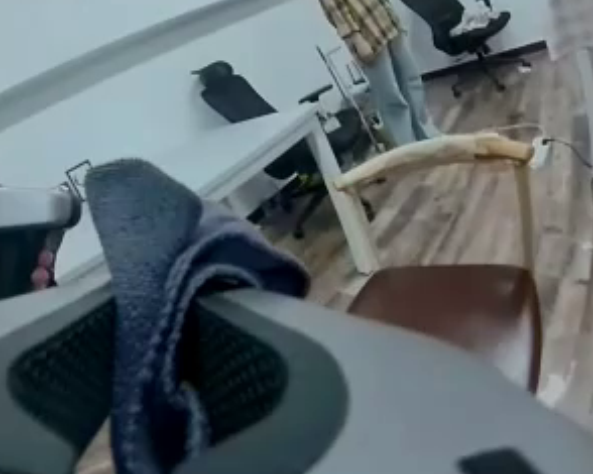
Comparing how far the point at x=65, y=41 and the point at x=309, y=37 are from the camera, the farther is the point at x=309, y=37.
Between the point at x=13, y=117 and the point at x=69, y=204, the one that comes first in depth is the point at x=69, y=204.
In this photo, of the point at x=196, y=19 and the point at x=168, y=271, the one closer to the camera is the point at x=168, y=271.
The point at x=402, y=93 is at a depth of 179.8 centimetres.
